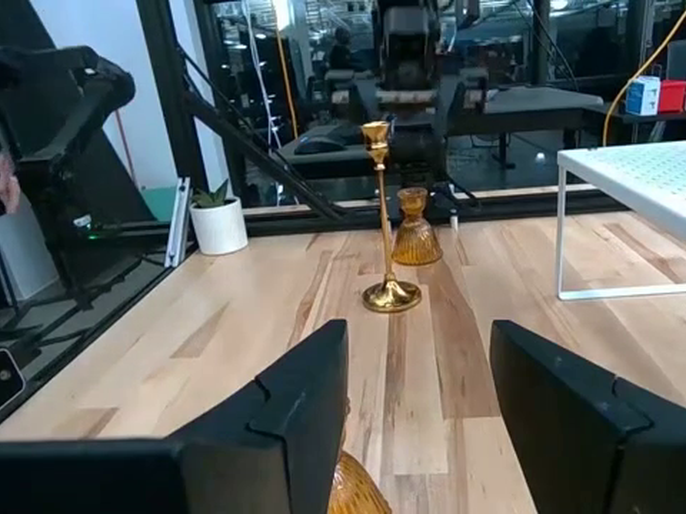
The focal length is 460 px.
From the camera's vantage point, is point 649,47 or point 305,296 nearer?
point 305,296

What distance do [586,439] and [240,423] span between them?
4.9 centimetres

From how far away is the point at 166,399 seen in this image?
411 mm

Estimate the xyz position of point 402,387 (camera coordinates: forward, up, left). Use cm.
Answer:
(38.1, -10.8, -4.9)

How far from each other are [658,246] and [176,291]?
2.075 ft

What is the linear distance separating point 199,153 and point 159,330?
350mm

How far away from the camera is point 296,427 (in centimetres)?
6.4

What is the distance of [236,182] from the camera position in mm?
820

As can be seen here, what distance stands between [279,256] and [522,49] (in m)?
2.84

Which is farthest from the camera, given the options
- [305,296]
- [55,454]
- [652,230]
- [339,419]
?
[652,230]

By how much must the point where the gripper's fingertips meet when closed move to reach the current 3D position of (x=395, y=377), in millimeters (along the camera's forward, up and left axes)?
(289, -85, -25)

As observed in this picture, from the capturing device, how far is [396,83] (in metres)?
0.51

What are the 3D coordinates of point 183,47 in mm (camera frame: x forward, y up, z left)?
(729, 318, 240)

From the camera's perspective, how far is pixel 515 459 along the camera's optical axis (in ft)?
0.97

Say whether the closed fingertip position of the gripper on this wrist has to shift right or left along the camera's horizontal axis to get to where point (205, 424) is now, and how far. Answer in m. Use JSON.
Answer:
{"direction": "left", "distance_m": 0.038}

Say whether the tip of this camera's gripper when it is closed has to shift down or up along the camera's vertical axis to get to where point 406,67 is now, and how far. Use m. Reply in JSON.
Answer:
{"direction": "up", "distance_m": 0.226}

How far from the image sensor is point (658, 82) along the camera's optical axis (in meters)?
2.14

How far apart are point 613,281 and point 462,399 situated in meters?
0.27

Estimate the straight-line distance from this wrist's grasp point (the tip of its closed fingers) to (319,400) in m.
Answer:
0.04

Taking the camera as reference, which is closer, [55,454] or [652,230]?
[55,454]

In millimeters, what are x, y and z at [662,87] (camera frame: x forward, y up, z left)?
(2153, 838, -1575)

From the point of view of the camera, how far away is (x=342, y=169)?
1128mm

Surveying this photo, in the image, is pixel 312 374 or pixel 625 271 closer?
pixel 312 374

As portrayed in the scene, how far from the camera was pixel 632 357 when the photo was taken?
37.3 centimetres

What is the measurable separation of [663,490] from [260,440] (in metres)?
0.05

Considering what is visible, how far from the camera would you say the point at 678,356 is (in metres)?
0.37

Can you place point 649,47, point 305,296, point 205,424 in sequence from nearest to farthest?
1. point 205,424
2. point 305,296
3. point 649,47
